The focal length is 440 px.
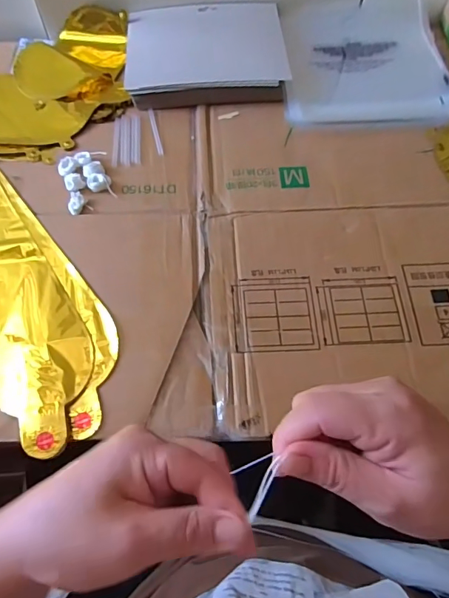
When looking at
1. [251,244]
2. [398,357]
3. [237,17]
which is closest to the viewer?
[398,357]

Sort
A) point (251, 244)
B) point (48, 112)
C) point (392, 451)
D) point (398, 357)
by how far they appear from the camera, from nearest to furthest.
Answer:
1. point (392, 451)
2. point (398, 357)
3. point (251, 244)
4. point (48, 112)

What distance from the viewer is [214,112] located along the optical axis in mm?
583

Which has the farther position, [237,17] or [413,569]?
[237,17]

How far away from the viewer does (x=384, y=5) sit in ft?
2.21

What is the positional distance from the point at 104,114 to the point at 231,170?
190mm

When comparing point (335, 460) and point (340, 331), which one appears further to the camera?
point (340, 331)

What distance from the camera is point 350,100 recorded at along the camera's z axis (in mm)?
586

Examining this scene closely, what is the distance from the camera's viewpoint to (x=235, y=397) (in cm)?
41.4

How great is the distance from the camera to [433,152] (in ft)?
1.83

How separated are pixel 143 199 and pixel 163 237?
0.199 ft

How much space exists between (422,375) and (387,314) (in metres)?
0.07

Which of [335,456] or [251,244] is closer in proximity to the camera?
[335,456]

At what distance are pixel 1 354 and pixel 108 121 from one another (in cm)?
33.1

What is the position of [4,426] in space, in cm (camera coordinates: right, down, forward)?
(-19.9, 11.6, 38.3)

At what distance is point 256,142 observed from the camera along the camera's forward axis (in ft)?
1.83

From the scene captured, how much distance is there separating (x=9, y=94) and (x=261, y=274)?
0.43 m

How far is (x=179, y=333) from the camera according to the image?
0.44 metres

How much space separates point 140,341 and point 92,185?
0.21m

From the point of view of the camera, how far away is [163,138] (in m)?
0.56

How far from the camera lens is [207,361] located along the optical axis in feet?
1.40

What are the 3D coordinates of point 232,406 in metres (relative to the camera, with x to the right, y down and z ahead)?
(0.007, 0.101, 0.409)

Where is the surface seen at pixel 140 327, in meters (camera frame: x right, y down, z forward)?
(-0.085, 0.028, 0.436)
